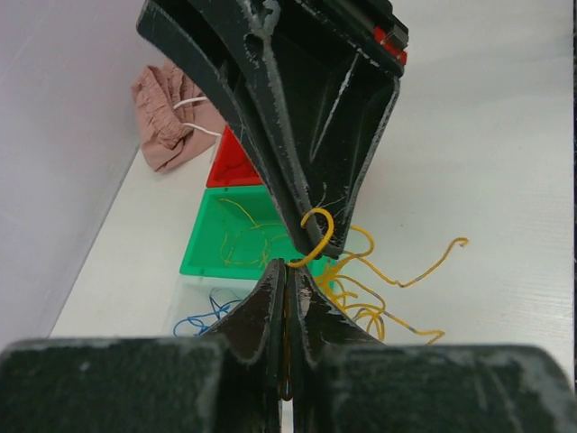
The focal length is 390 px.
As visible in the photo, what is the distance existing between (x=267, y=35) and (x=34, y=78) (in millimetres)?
647

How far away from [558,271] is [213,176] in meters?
0.41

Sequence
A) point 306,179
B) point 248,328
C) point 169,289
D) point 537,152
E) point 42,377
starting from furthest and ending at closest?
1. point 169,289
2. point 537,152
3. point 306,179
4. point 248,328
5. point 42,377

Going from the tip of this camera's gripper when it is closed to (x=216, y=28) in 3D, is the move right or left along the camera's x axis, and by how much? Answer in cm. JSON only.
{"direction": "left", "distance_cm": 2.6}

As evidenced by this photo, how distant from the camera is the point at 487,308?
0.39 metres

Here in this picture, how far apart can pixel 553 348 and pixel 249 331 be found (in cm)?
38.3

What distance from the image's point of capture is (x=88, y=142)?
2.313 ft

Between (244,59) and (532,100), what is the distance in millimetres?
462

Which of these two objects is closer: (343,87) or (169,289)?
(343,87)

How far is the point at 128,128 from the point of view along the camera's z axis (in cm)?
77.5

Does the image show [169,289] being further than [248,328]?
Yes

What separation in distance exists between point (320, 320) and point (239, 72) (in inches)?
4.35

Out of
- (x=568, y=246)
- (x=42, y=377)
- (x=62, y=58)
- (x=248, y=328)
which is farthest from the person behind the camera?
(x=62, y=58)

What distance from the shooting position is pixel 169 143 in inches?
25.68

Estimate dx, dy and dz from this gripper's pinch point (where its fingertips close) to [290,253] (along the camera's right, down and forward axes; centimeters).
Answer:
(0.3, 3.0, 36.0)

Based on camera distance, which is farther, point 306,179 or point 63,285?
point 63,285

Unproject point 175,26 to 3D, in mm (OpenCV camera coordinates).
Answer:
(-44, -74, 152)

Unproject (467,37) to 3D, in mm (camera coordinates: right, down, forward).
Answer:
(257, -257, 554)

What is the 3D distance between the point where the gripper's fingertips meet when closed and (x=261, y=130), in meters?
0.06

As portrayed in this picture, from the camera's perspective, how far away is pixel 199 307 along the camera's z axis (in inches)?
21.04

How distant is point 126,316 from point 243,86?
0.52m

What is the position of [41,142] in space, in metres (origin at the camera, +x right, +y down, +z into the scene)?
(-0.402, -0.119, 0.633)

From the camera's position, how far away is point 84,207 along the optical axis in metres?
0.70

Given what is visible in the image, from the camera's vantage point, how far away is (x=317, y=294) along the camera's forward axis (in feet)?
0.34

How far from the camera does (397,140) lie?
525mm

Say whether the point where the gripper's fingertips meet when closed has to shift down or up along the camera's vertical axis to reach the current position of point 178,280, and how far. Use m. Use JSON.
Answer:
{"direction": "down", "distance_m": 0.074}

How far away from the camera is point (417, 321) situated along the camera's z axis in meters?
0.41
